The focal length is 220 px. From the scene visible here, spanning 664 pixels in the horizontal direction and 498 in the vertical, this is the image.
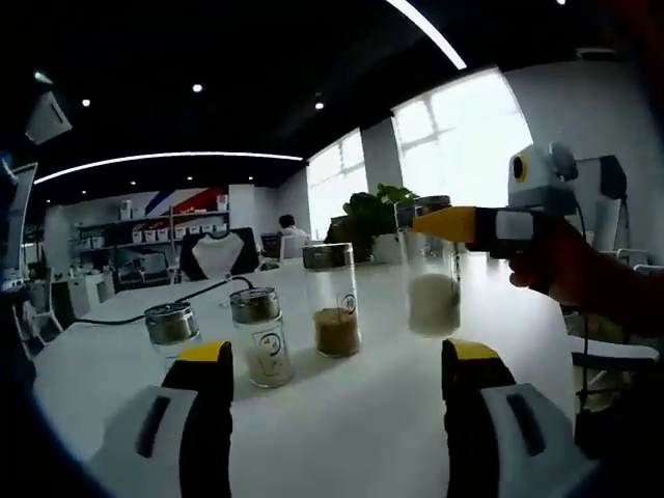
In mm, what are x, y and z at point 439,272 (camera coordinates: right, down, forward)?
(76, 19, 153)

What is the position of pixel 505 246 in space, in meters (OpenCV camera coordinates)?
(0.124, -0.001, 0.127)

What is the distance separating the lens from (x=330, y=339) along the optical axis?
217 millimetres

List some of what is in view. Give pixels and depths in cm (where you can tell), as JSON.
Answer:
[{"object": "black cable", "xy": [109, 323]}, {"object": "white table", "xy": [342, 415], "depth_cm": 12.5}]

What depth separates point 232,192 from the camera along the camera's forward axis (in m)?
4.76

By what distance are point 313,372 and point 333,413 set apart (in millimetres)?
64

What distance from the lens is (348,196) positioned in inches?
140.16

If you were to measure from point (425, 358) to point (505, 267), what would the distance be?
1.710 ft

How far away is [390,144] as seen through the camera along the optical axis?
106.57 inches

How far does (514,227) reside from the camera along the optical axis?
4.60 inches

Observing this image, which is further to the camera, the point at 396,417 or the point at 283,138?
the point at 283,138

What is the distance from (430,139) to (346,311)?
273.3 cm

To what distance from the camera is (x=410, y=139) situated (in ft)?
8.20

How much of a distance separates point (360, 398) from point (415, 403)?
0.145 feet

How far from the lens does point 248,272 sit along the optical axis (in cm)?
108.3

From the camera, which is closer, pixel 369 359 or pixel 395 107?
pixel 369 359

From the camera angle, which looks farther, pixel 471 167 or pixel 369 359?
pixel 471 167

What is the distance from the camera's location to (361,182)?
129.75 inches
